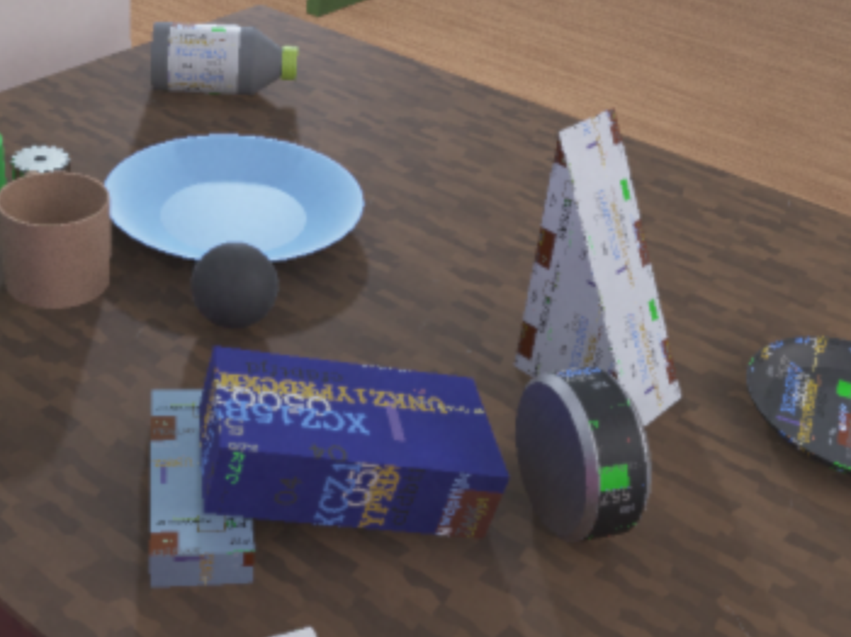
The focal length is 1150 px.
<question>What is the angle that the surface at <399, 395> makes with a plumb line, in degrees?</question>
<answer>around 80 deg</answer>
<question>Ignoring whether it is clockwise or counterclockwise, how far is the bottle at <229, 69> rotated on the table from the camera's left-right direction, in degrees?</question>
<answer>around 5 deg</answer>
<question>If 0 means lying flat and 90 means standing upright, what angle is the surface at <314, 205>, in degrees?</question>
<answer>around 23 deg</answer>
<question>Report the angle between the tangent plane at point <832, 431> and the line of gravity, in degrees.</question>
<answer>around 90 deg</answer>
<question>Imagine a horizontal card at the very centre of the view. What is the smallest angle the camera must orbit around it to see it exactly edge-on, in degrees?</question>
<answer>around 35 deg</answer>
